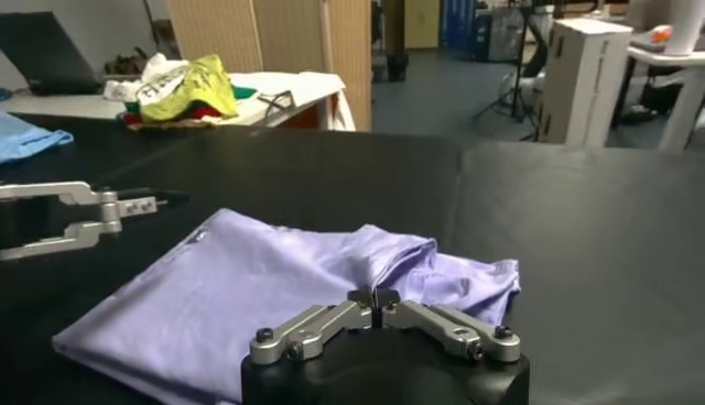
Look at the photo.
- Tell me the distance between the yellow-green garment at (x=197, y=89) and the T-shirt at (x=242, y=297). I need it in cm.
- 68.0 centimeters
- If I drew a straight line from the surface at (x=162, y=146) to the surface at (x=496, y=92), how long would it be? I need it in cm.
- 400.4 centimeters
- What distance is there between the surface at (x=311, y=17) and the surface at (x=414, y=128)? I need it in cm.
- 140.6 centimeters
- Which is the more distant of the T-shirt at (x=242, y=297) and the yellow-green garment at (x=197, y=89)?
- the yellow-green garment
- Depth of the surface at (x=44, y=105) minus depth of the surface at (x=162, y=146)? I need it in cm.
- 48.2 centimeters
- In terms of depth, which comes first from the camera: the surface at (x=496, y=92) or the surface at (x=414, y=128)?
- the surface at (x=414, y=128)
